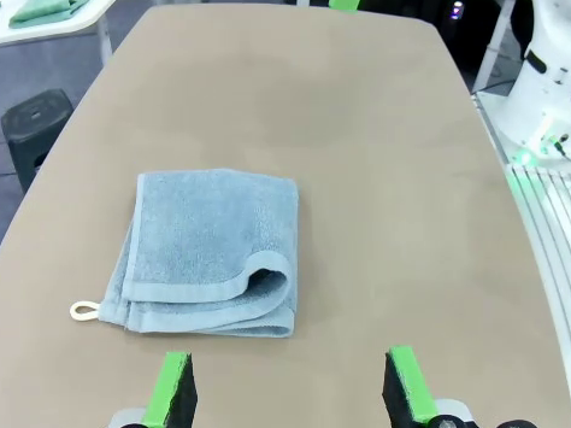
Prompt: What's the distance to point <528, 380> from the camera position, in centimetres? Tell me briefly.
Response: 34.1cm from the camera.

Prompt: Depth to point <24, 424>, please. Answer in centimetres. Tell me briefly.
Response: 29.4cm, roughly.

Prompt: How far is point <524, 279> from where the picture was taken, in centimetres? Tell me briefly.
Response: Looks like 41.8cm.

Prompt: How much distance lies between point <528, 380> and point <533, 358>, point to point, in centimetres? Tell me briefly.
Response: Approximately 2.5cm.

